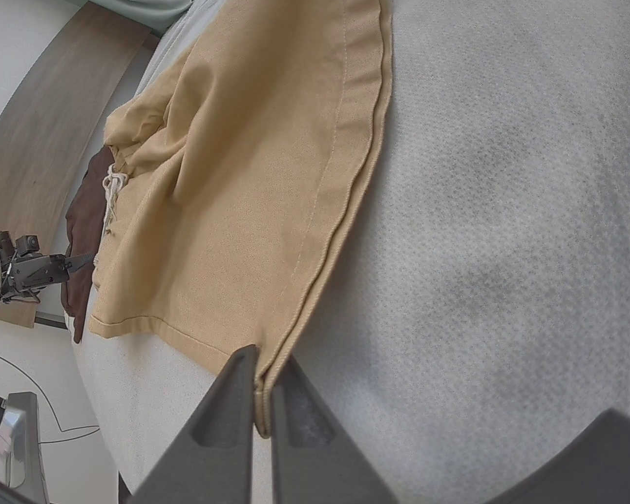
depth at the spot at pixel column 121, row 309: 0.141 m
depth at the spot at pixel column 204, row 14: 0.382 m
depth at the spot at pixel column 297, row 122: 0.110 m
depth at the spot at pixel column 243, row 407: 0.062 m
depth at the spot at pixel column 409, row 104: 0.081 m
